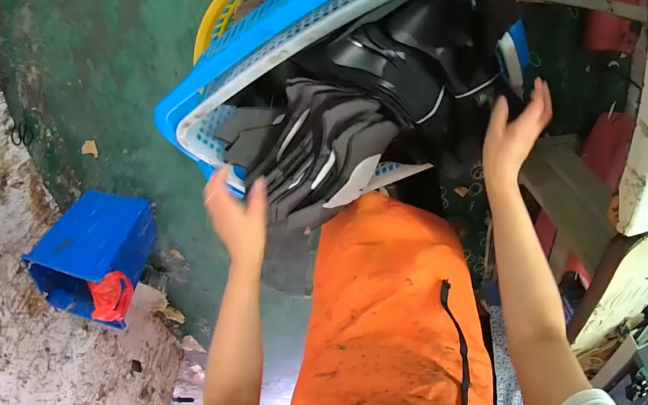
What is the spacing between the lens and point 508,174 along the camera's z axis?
1.296ft

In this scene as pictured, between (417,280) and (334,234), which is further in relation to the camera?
(334,234)

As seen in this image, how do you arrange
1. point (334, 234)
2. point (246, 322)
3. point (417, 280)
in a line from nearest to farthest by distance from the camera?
point (246, 322), point (417, 280), point (334, 234)

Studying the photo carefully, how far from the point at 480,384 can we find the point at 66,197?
1.636 meters

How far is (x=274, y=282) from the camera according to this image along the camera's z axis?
1439 millimetres

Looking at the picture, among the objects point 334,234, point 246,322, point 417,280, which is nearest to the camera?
point 246,322

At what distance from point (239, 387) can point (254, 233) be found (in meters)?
0.208

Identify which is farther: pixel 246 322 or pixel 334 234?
pixel 334 234

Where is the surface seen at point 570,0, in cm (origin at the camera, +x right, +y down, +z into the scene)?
(61.1, -48.8, 58.0)

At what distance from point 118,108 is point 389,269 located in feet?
3.311

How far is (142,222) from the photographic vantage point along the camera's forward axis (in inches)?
44.93

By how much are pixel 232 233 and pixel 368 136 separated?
242mm

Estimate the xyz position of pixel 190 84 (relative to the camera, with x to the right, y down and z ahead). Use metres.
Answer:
(-0.187, -0.162, 0.436)

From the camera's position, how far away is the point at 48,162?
3.716 ft

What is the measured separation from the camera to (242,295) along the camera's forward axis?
435 millimetres

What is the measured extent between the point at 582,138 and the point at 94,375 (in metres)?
2.201

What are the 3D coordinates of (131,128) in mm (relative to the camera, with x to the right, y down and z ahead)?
(-665, -246, 1041)

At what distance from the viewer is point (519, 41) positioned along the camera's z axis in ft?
1.189

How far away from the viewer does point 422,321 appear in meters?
0.533

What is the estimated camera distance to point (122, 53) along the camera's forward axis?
2.902 ft

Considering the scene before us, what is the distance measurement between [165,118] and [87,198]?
100.9 centimetres

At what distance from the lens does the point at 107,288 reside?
0.860 m
